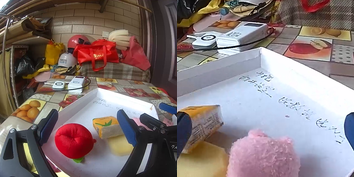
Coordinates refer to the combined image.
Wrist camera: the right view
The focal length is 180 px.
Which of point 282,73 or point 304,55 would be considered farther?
point 304,55

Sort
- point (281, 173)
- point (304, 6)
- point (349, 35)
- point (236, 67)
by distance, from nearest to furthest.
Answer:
point (281, 173) < point (236, 67) < point (349, 35) < point (304, 6)

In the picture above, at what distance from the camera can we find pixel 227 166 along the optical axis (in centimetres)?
14.7

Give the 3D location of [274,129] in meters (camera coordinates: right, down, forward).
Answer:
(0.011, 0.051, 0.218)

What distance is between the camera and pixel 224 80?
31.3 cm

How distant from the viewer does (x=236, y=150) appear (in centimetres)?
14.2

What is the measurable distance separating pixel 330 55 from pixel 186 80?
0.301 meters

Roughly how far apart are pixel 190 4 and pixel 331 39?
0.774 m

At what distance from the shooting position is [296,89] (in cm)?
28.5

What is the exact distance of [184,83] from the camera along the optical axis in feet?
0.894

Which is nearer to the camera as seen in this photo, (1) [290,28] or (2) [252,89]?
(2) [252,89]

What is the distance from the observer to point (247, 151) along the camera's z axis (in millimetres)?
138

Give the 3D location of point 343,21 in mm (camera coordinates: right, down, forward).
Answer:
(295, -244, 614)

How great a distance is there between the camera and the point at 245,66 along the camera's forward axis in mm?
328

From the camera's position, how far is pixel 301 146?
0.640ft

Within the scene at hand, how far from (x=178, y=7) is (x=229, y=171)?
969 mm

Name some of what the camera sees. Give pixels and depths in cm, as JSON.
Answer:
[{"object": "pink plush ball", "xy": [262, 171], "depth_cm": 12.5}]
